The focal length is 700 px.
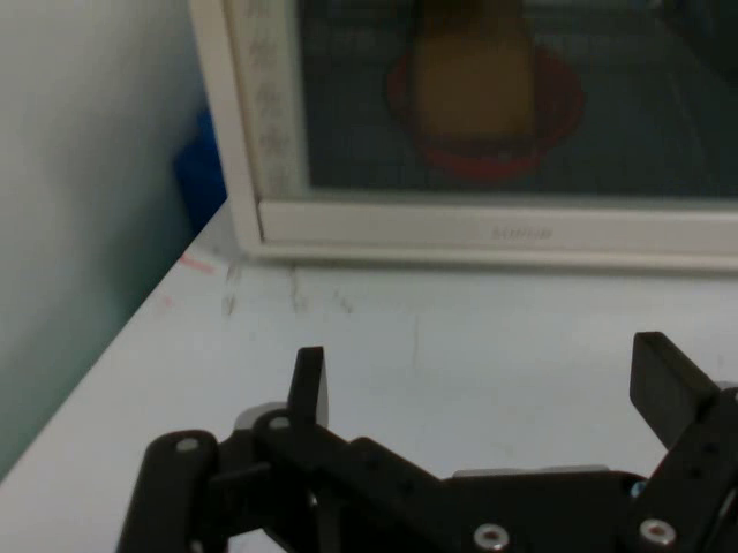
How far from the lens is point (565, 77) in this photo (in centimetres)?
45.2

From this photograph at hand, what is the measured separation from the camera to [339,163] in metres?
0.493

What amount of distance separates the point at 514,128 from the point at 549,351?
15.4 cm

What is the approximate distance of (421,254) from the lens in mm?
527

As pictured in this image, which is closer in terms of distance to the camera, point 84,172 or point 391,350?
point 391,350

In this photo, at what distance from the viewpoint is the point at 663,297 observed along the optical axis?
50.9 cm

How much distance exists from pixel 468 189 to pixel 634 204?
11.7cm

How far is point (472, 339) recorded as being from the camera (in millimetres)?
483

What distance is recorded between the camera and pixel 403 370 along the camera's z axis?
46.6 cm

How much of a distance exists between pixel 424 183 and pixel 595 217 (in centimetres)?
12.4

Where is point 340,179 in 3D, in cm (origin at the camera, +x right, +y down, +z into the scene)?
(-2.1, -7.0, 50.2)

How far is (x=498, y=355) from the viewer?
47.1 cm

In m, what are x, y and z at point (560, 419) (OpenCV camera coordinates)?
(0.118, 0.089, 0.432)

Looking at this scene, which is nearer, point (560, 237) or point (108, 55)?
point (560, 237)

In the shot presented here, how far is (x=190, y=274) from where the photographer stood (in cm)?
55.1

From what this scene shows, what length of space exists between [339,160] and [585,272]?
0.203 meters

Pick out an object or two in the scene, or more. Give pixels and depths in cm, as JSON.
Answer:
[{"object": "red plate", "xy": [560, 106], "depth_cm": 46.5}]
